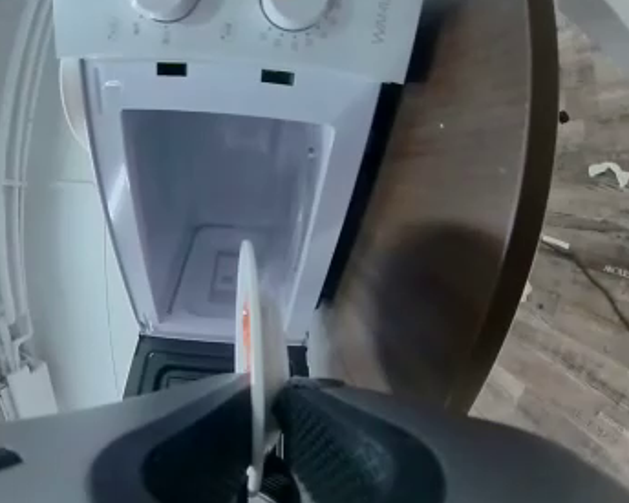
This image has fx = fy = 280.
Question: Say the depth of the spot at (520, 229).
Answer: 111 millimetres.

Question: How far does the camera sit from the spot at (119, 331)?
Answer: 2112 millimetres.

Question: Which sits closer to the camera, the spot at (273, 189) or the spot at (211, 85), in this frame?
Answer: The spot at (211, 85).

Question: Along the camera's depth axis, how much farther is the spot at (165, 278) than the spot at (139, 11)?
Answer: 227 millimetres.

